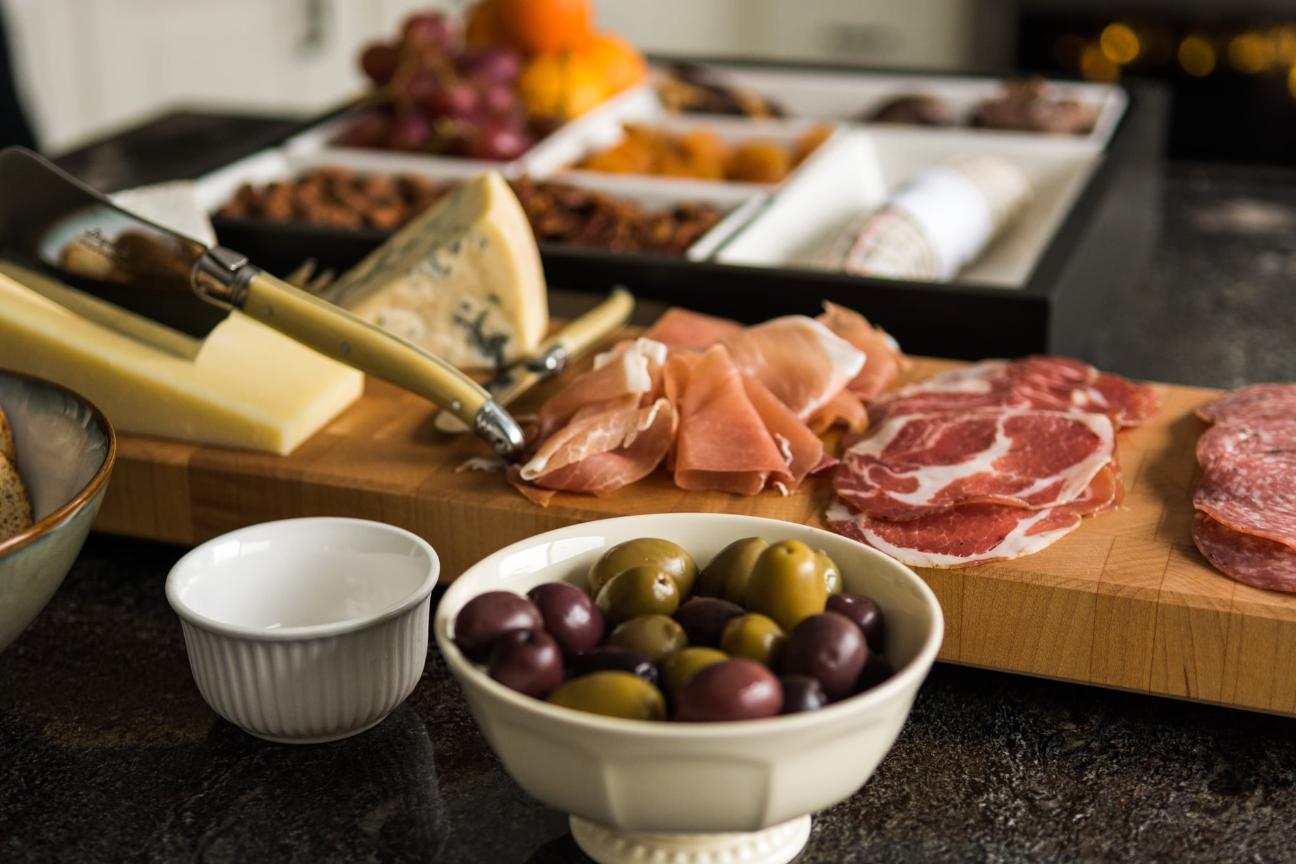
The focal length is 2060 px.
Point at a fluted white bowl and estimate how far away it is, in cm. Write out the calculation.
Pixel: (695, 750)
Endpoints: (466, 692), (912, 695)
Span in the image = sqrt((912 - 466)**2 + (695 - 692)**2) = 446 px
Physical span ~ 12.2 cm
Depth = focal length * physical span / span in the image = 2060 * 12.2 / 446 = 56.3 cm
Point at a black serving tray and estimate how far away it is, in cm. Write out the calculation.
Pixel: (900, 310)
Endpoints: (226, 245), (1152, 252)
Span in the image = sqrt((1152 - 226)**2 + (252 - 245)**2) = 926 px
Physical span ~ 39.4 cm
Depth = focal length * physical span / span in the image = 2060 * 39.4 / 926 = 87.7 cm
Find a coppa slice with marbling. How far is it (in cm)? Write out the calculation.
Pixel: (1021, 390)
Endpoints: (869, 406), (1151, 390)
Span in the image = sqrt((1151 - 869)**2 + (406 - 390)**2) = 282 px
Physical span ~ 10.5 cm
Depth = focal length * physical span / span in the image = 2060 * 10.5 / 282 = 76.7 cm
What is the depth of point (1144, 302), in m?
1.023
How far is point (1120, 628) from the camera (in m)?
0.647
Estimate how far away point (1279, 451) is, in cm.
70.7
